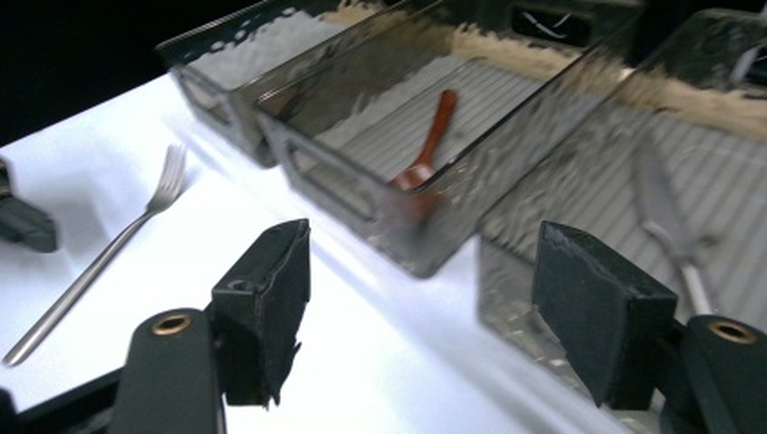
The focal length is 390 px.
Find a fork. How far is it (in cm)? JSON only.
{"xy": [100, 263], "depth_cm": 29.1}
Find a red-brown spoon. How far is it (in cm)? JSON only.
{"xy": [431, 143], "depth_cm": 31.4}
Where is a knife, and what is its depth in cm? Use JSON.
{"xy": [664, 217], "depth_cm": 24.5}
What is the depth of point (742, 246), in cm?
22.3
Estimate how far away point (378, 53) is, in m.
0.331
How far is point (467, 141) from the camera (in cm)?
32.7
